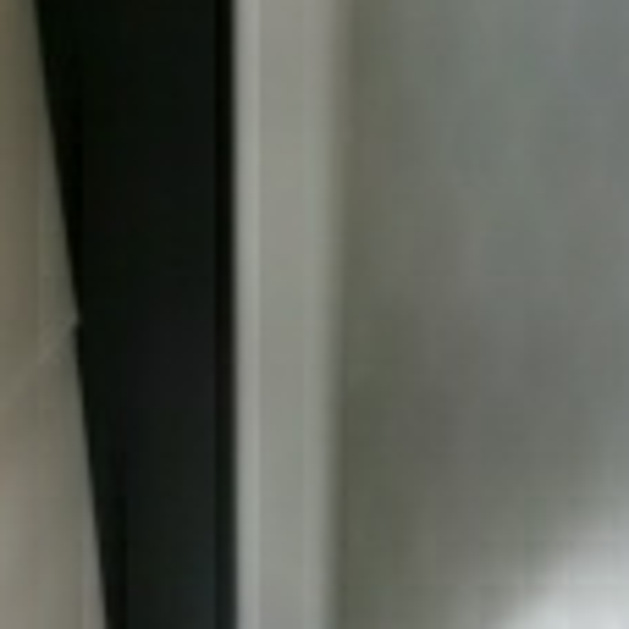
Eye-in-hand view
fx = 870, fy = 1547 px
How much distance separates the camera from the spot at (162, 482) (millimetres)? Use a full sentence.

The distance from the camera to the spot at (162, 482) is 116 mm.

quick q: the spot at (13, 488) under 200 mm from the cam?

yes

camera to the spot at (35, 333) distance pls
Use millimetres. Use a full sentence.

From the viewpoint of this photo, the spot at (35, 333) is 106 mm away.

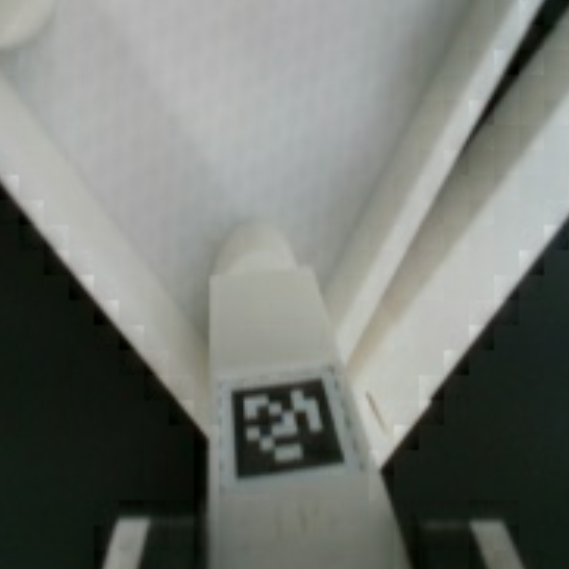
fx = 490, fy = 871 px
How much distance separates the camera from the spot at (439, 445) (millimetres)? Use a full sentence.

The distance from the camera to the spot at (439, 445) is 204 mm.

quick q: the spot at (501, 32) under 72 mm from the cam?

no

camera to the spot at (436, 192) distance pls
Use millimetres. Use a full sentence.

From the viewpoint of this photo, the spot at (436, 192) is 167 mm away.

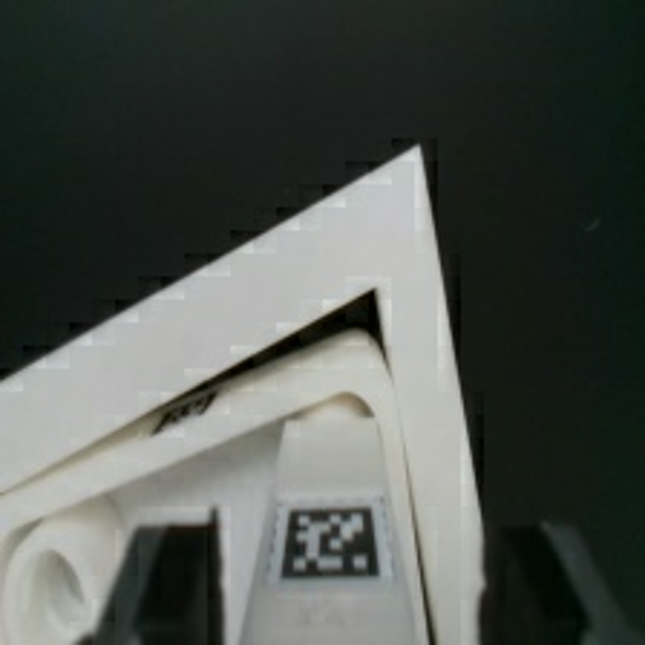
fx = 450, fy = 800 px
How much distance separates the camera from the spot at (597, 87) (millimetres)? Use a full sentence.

The distance from the camera to the spot at (597, 87) is 168 mm.

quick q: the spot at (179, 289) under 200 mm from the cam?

yes

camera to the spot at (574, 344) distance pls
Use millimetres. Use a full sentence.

From the viewpoint of this photo, the spot at (574, 344) is 175 mm away.

